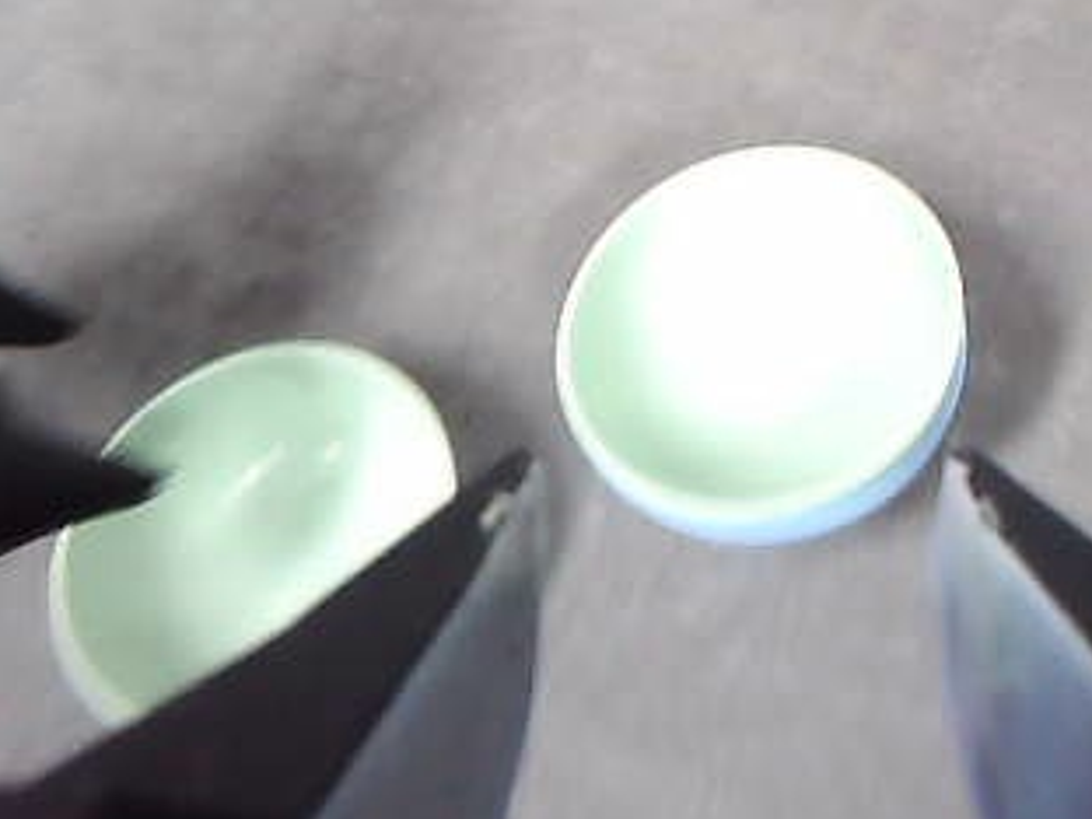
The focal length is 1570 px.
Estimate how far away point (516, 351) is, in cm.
59.5
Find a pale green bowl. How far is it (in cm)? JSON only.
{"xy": [302, 453], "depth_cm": 57.0}
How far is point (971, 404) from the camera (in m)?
0.554
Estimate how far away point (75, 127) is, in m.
0.680
